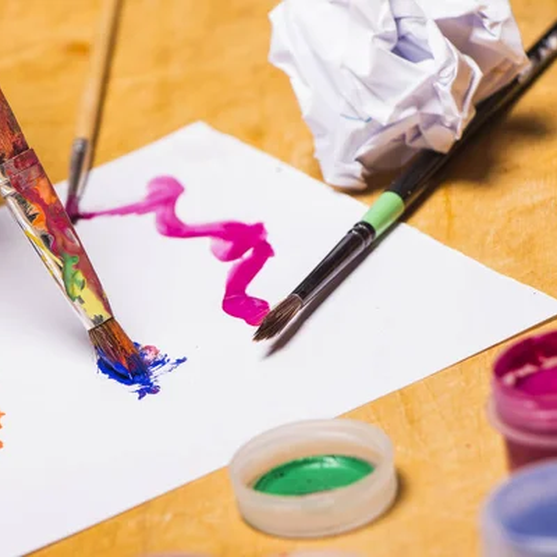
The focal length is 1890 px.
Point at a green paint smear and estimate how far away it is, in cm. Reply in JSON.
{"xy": [312, 475], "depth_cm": 39.7}
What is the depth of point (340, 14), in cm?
50.1
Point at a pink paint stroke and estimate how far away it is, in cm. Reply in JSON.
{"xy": [222, 244], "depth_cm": 49.2}
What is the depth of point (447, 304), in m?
0.441
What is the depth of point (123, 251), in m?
0.502
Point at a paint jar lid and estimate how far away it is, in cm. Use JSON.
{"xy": [333, 486], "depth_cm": 39.2}
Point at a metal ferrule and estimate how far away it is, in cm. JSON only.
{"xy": [22, 210], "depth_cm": 44.8}
